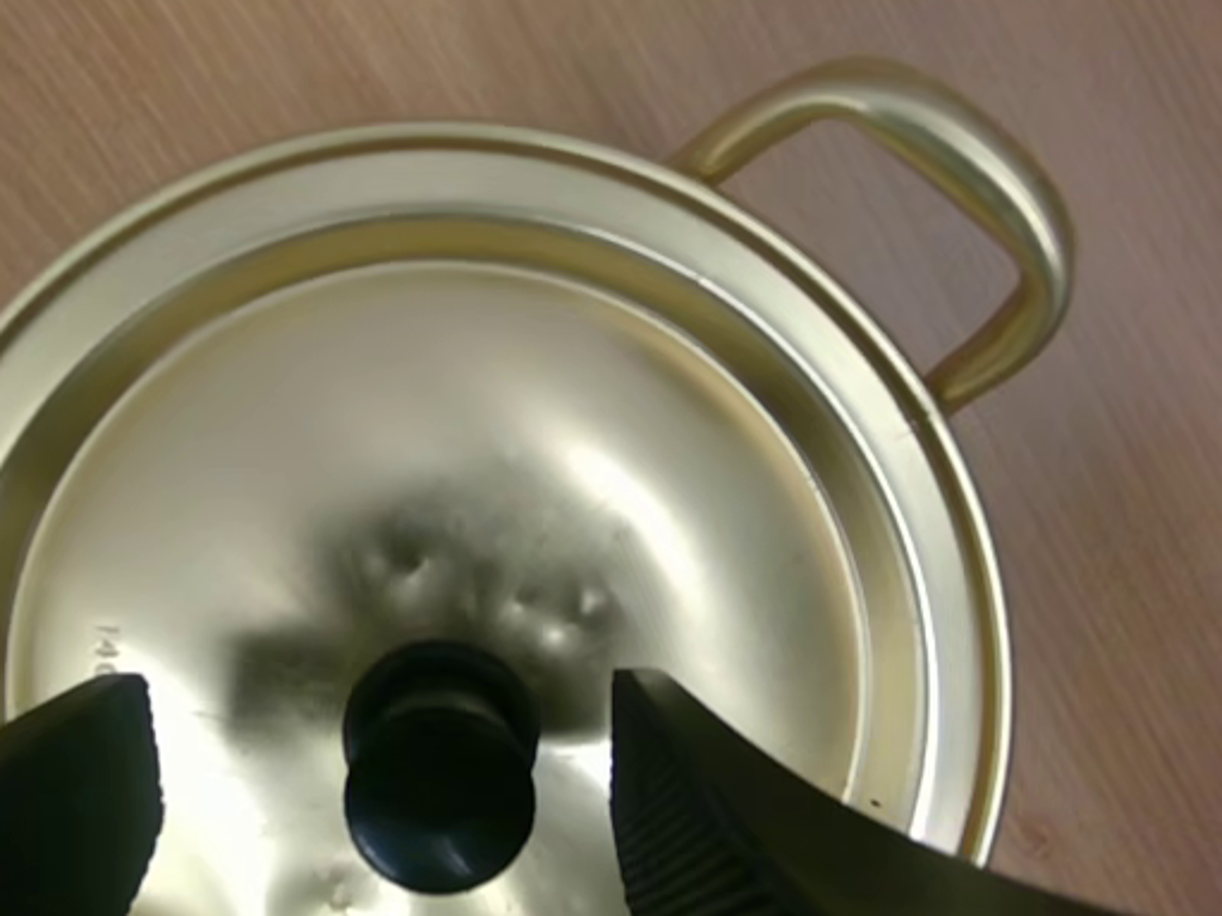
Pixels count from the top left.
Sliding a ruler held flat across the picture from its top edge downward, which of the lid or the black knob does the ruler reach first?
the lid
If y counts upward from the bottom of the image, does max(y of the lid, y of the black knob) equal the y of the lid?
yes
